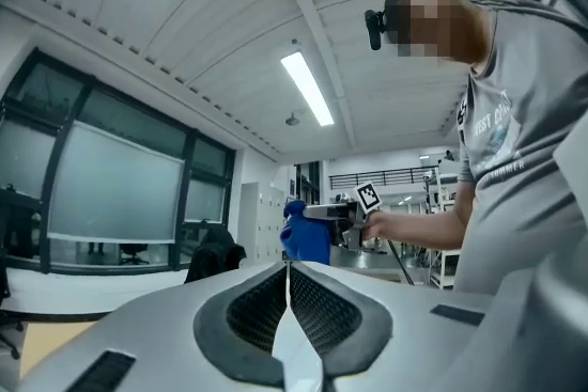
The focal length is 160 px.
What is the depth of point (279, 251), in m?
3.175
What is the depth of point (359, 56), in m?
1.445
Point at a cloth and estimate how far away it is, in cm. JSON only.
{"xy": [303, 236], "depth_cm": 32.3}
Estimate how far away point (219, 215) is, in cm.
285.7
